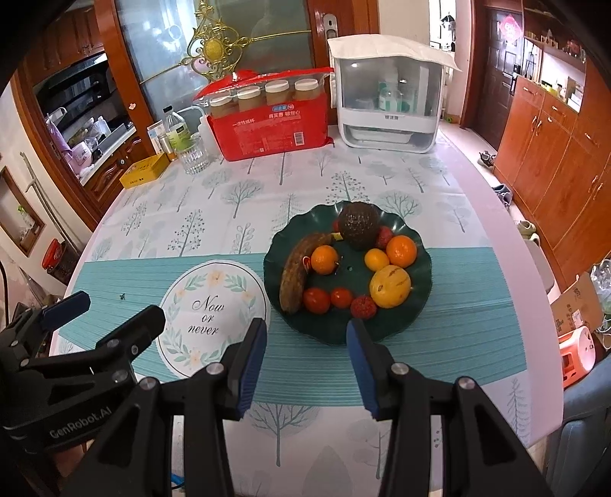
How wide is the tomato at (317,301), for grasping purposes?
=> approx. 0.035 m
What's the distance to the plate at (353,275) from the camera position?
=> approx. 0.328 m
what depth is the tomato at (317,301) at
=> approx. 0.290 m
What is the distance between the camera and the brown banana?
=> approx. 0.304 m
